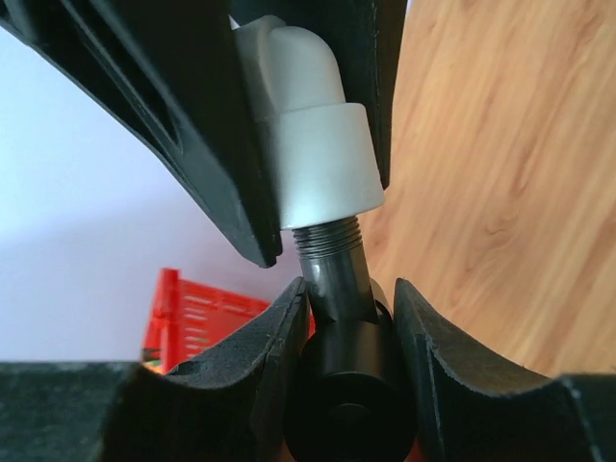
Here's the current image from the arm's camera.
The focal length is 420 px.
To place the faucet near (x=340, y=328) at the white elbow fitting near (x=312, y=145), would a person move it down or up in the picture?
up
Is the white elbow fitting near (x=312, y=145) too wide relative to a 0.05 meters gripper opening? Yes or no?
no
